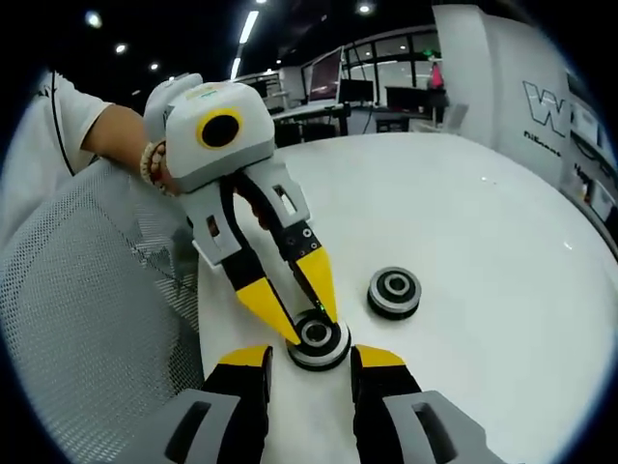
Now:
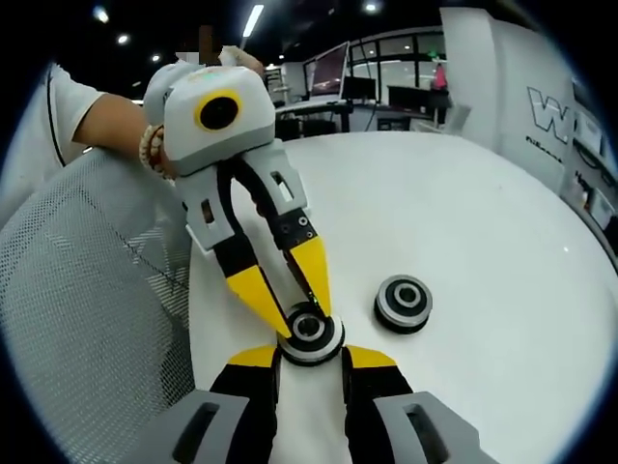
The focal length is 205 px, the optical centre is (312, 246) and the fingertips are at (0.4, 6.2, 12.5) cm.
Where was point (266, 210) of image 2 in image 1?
[270, 223]
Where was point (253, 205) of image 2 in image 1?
[255, 217]
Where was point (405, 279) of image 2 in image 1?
[395, 271]
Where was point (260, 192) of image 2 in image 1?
[262, 205]
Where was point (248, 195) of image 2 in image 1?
[250, 207]
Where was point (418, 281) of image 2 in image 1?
[408, 272]
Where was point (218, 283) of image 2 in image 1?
[226, 292]
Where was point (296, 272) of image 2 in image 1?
[303, 281]
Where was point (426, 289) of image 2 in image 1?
[415, 279]
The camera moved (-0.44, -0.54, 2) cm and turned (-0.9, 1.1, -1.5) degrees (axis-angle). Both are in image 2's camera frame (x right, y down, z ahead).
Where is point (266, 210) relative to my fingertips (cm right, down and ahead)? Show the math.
Match in image 1: (270, 223)
Lens distortion: small
Without the rotation = (270, 223) rotated by (0.9, -1.1, 1.5) degrees = (266, 218)
Disparity in y = 218 - 210 = 8 px, too small to triangulate
Estimated depth ~ 13.5 cm
Right of the camera = (x - centre x) * depth / focal length = (266 - 312) * 13.5 / 205 = -3.0 cm
Down from the camera = (y - centre y) * depth / focal length = (210 - 246) * 13.5 / 205 = -2.4 cm
From the fingertips = (right, down, depth) - fingertips = (-3.0, -2.4, 13.5) - (0.4, 6.2, 12.5) = (-3.4, -8.6, 1.0) cm
Is that point where the fingertips would close? no
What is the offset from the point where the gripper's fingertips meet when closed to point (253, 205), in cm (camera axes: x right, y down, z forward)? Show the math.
Match in image 1: (255, 217)
Lens distortion: small
Without the rotation = (255, 217) rotated by (0.9, -1.1, 1.5) degrees = (251, 212)
Disparity in y = 212 - 205 = 7 px, too small to triangulate
Estimated depth ~ 27.6 cm
Right of the camera ~ -8.2 cm
Down from the camera ~ -5.7 cm
From the fingertips = (right, down, depth) - fingertips = (-8.2, -5.7, 27.6) - (0.4, 6.2, 12.5) = (-8.6, -11.9, 15.1) cm
Is that point where the fingertips would close? no
